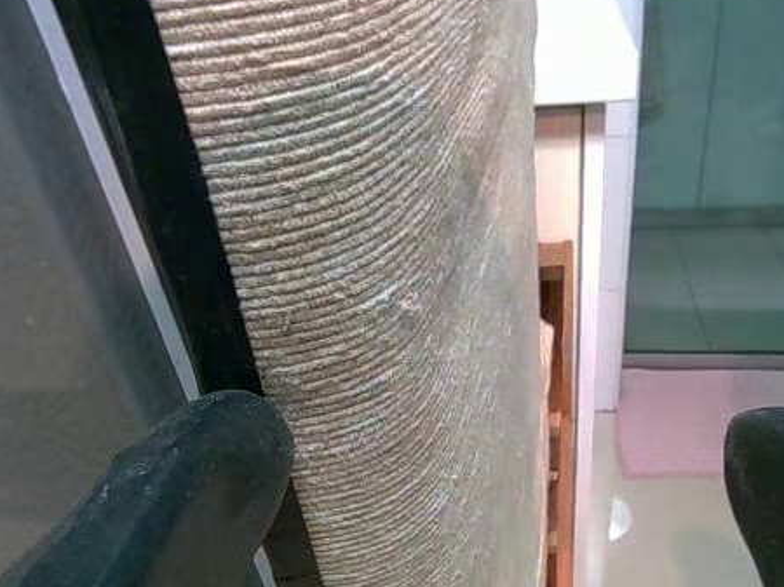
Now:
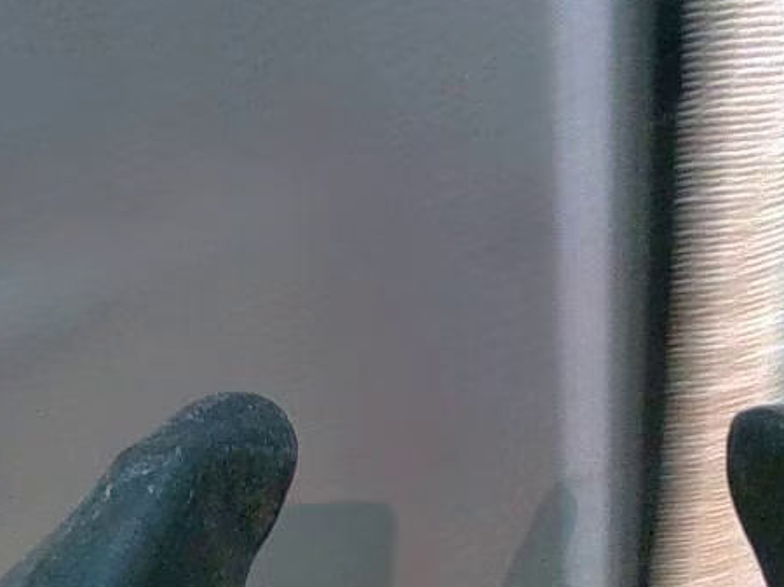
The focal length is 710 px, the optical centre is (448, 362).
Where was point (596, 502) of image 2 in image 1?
hidden
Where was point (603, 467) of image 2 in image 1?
hidden
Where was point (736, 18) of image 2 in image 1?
out of view
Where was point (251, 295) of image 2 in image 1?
out of view
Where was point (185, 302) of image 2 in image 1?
out of view
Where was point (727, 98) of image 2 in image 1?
out of view
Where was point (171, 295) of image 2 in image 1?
out of view
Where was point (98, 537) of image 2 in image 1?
on the gripper
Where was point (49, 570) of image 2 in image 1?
on the gripper
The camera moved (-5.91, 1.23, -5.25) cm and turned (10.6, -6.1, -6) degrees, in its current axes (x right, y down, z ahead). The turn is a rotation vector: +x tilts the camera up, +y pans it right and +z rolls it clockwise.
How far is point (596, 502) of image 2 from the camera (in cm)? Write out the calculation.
In image 1: hidden, so can't triangulate
Depth by eye ~ 17.0 cm
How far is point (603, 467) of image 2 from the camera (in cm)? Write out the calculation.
In image 1: hidden, so can't triangulate
Depth by eye ~ 16.6 cm
